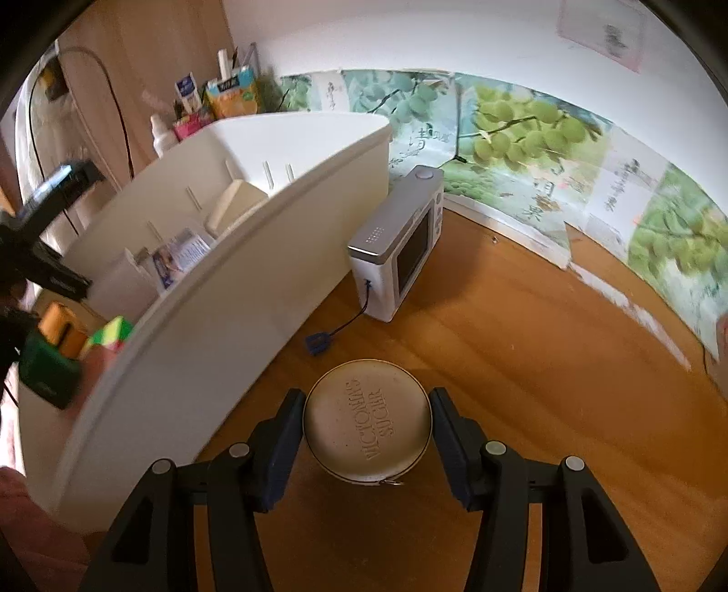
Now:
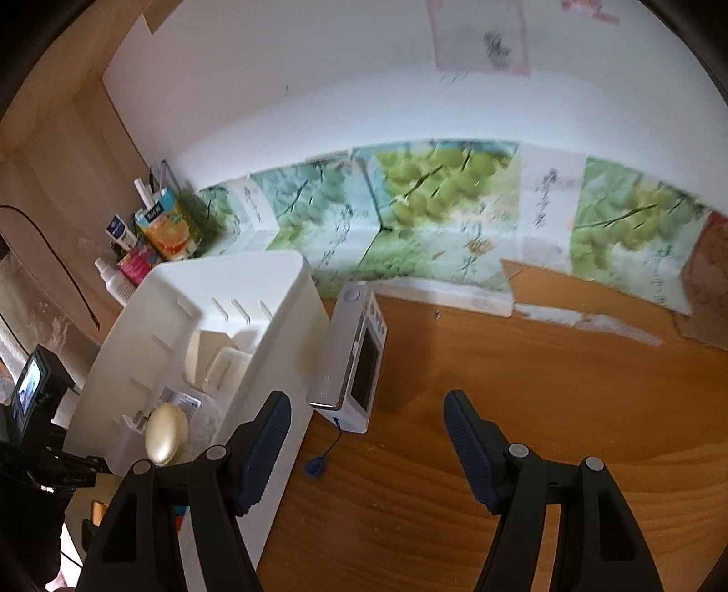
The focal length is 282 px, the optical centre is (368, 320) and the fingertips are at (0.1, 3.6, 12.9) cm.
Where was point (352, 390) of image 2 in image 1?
[399, 256]
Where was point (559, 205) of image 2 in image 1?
[632, 197]
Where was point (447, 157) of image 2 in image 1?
[542, 110]
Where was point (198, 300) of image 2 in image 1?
[247, 165]
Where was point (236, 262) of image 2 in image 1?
[306, 119]
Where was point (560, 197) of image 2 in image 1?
[634, 190]
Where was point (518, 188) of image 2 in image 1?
[599, 164]
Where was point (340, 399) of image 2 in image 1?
[386, 253]
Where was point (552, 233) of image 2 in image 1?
[617, 222]
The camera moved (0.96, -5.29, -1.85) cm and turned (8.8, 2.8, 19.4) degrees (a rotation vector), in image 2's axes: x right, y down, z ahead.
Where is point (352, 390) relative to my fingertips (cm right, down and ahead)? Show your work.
Same point in image 1: (399, 256)
Lens distortion: small
Corrected for the turn = (399, 256) rotated by (-8.8, -2.8, -19.4) degrees = (370, 296)
Disparity in y = 296 − 390 = -94 px
Pixels from centre = 296 − 320 = -24 px
Depth = (focal length × move down − pixels from centre × move ahead) ÷ disparity = (282 × (-5.29) − (-24) × (-1.85)) ÷ (-94) = (-1491.78 − 44.4) ÷ (-94) = -1536.18 ÷ (-94) = 16.3 cm
Right of the camera = (x − centre x) × depth ÷ focal length = (352 − 368) × 16.3 ÷ 282 = -0.9 cm
Down from the camera = (y − centre y) × depth ÷ focal length = (390 − 320) × 16.3 ÷ 282 = 4.0 cm
From the fingertips = (right, down, depth) − fingertips = (-0.9, 4.0, 16.3) − (0.1, 3.6, 12.9) = (-1.0, 0.4, 3.4) cm
Between the fingers? no
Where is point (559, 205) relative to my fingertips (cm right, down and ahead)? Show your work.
Same point in image 1: (632, 197)
Lens distortion: too large to triangulate
Depth ≈ 19.8 cm
Right of the camera ≈ 17.5 cm
Down from the camera ≈ -10.5 cm
From the fingertips = (right, down, depth) − fingertips = (17.5, -10.5, 19.8) − (0.1, 3.6, 12.9) = (17.4, -14.1, 6.9) cm
Between the fingers? no
